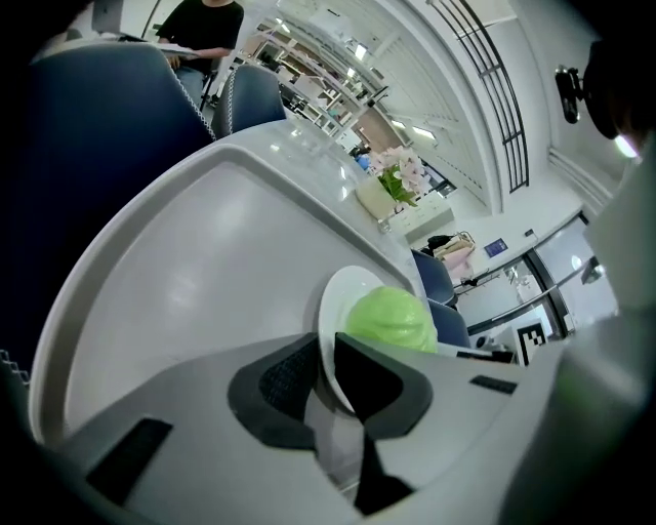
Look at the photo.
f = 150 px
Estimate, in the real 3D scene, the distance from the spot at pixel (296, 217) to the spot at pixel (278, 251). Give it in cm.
Approx. 6.4 centimeters

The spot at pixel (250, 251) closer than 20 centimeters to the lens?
Yes

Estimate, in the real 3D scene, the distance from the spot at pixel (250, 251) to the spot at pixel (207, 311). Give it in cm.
Approx. 6.4 centimeters

